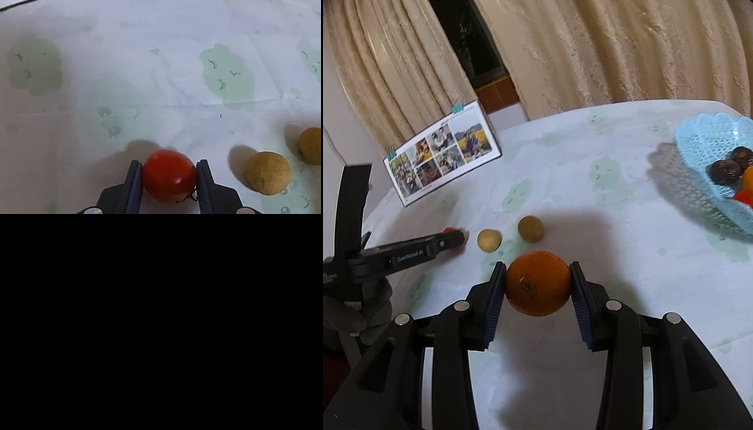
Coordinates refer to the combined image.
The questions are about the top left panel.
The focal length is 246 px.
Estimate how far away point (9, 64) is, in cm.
16.6
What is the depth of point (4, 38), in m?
0.18
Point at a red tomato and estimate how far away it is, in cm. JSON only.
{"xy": [169, 175], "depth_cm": 10.8}
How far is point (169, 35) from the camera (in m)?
0.22
